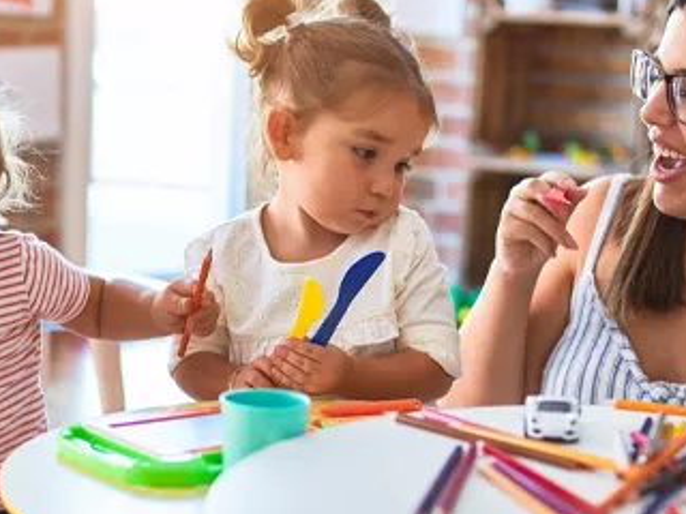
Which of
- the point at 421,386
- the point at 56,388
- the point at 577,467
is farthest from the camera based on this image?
the point at 56,388

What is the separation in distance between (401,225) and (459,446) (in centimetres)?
56

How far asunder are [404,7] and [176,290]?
9.89 ft

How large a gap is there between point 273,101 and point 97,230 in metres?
3.39

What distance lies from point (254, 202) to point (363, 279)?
299 cm

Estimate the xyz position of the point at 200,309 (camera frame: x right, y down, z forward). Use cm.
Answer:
(-14, 5, 156)

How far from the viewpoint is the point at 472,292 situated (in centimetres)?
405

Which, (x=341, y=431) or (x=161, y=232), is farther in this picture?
(x=161, y=232)

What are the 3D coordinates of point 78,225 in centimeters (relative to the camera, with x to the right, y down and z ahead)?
(-64, -7, 396)

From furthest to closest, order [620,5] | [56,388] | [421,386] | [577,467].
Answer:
[620,5]
[56,388]
[421,386]
[577,467]

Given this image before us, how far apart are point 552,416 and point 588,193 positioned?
2.11 ft

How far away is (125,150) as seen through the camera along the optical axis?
5897 millimetres

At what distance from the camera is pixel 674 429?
4.03 ft

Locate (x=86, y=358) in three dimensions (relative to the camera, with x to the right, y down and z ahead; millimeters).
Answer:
(-605, 241, 3854)

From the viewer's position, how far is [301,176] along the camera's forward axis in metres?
1.65

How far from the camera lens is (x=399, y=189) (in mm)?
1653

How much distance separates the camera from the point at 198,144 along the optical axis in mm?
5857

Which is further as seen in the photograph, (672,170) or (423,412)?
(672,170)

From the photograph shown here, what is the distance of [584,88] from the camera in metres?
4.53

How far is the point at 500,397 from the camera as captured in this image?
173 cm

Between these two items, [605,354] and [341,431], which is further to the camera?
[605,354]

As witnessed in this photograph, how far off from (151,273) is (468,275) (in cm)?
90

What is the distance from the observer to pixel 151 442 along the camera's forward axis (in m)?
1.26
